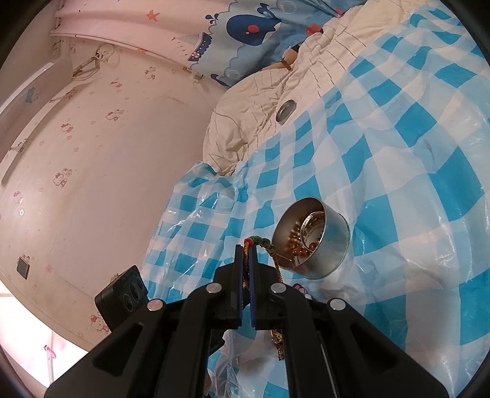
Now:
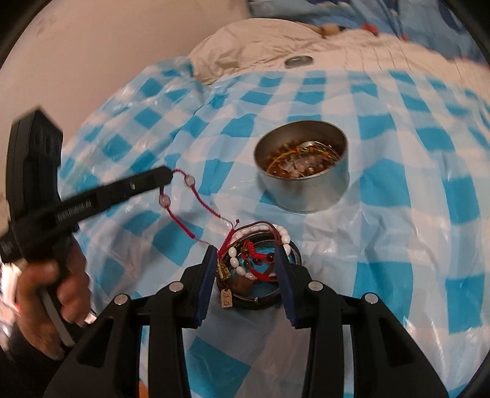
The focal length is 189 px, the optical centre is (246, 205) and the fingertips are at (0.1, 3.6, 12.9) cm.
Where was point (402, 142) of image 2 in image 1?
[380, 167]
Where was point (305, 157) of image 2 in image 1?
[310, 231]
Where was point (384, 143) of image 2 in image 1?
[365, 178]
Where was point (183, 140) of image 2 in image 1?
[231, 243]
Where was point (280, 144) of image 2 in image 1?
[288, 232]
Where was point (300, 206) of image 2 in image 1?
[318, 274]
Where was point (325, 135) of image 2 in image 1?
[314, 205]
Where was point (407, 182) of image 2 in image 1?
[392, 213]
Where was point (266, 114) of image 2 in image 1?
[279, 194]
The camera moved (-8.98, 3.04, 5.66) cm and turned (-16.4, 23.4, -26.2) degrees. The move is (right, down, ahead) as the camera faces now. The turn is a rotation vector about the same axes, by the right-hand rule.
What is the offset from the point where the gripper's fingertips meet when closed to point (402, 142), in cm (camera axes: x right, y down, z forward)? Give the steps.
Same point in image 1: (380, 167)
Lens distortion: too large to triangulate
Depth ≈ 15.3 cm
Right of the camera ≈ 18.2 cm
Down from the camera ≈ -7.3 cm
From the fingertips = (right, down, depth) - fingertips = (18.2, -7.3, 15.3) - (0.1, 3.6, 12.9) = (18.1, -10.9, 2.4) cm
Would the fingertips close on that exact spot? no
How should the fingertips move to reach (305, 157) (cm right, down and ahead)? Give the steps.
Same point in image 1: (310, 231)
Lens distortion: small
With the camera's turn undone = (310, 231) rotated by (16.4, -23.4, 26.2) degrees = (227, 185)
Disparity in x = 227 - 305 = -78 px
Pixels from centre = 227 - 246 = -19 px
Depth = (focal length × move right - pixels from centre × move ahead) / disparity = (189 × (-8.98) - (-19) × 5.66) / (-78) = (-1697.22 - (-107.54)) / (-78) = -1589.68 / (-78) = 20.4 cm
Right of the camera ≈ 6.8 cm
Down from the camera ≈ -5.5 cm
From the fingertips = (right, down, depth) - fingertips = (6.8, -5.5, 20.4) - (0.1, 3.6, 12.9) = (6.7, -9.1, 7.5) cm
Would the fingertips close on that exact spot? no
